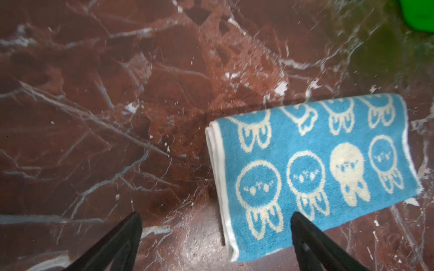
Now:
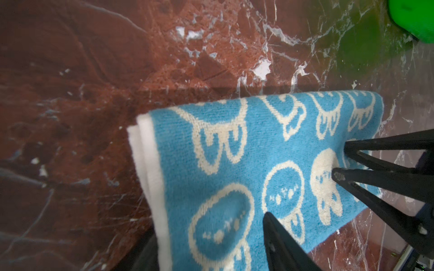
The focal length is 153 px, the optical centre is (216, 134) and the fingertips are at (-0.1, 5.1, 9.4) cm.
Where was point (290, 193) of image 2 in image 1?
[311, 175]
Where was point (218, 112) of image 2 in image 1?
[252, 118]
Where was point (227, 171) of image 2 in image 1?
[257, 152]
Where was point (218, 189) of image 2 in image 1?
[251, 161]
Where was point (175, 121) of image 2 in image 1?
[229, 123]
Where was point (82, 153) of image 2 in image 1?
[183, 141]
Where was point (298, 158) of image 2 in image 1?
[315, 149]
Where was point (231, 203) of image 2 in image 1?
[261, 172]
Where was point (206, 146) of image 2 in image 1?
[245, 136]
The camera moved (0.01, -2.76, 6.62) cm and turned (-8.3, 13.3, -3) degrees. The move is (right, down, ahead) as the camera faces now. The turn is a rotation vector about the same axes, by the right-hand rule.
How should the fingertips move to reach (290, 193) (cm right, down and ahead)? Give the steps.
In image 1: (311, 175)
Lens distortion: small
Corrected for the turn = (311, 175) rotated by (8.3, -13.3, 3) degrees = (264, 152)
Disparity in y = 152 - 193 = -41 px
Pixels from centre = 152 - 134 = 18 px
Depth = (focal length * move down - pixels from centre * move ahead) / disparity = (153 * (-2.76) - 18 * 6.62) / (-41) = (-422.28 - 119.16) / (-41) = -541.44 / (-41) = 13.2 cm
Right of the camera ~ 6.4 cm
Down from the camera ~ 4.7 cm
Offset = (right, down, depth) - fingertips = (6.4, 4.7, 13.2) - (-0.1, 5.1, 9.4) = (6.5, -0.4, 3.8) cm
Would closing now pinch that exact spot? no
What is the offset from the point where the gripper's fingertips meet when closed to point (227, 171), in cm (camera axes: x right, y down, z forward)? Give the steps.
In image 1: (257, 152)
Lens distortion: small
Corrected for the turn = (257, 152) rotated by (8.3, -13.3, 3) degrees = (220, 131)
Disparity in y = 131 - 171 = -40 px
Pixels from centre = 131 - 134 = -3 px
Depth = (focal length * move down - pixels from centre * move ahead) / disparity = (153 * (-2.76) - (-3) * 6.62) / (-40) = (-422.28 - (-19.86)) / (-40) = -402.42 / (-40) = 10.1 cm
Right of the camera = (x - centre x) * depth / focal length = (227 - 216) * 10.1 / 153 = 0.7 cm
Down from the camera = (y - centre y) * depth / focal length = (171 - 134) * 10.1 / 153 = 2.4 cm
Offset = (right, down, depth) - fingertips = (0.7, 2.4, 10.1) - (-0.1, 5.1, 9.4) = (0.8, -2.7, 0.7) cm
Would closing now pinch that exact spot? no
